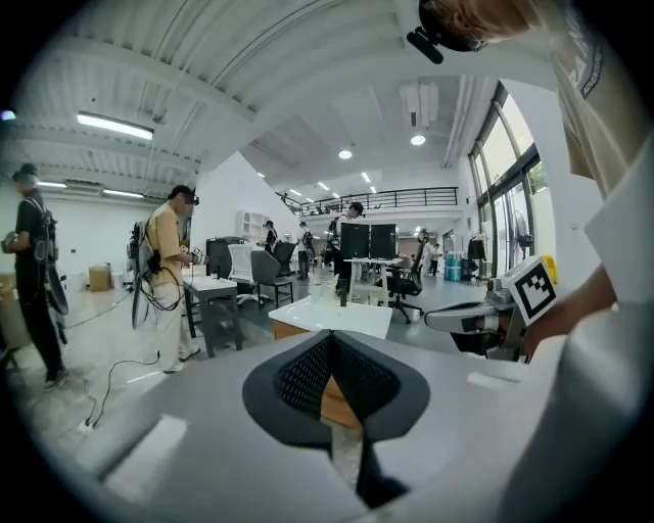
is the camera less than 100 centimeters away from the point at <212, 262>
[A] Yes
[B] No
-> [B] No
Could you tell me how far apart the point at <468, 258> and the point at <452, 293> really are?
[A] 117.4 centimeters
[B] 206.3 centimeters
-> [B] 206.3 centimeters
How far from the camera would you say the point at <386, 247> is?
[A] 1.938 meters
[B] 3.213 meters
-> [A] 1.938 meters
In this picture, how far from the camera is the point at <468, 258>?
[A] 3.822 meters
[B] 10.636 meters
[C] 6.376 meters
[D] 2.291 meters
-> [A] 3.822 meters
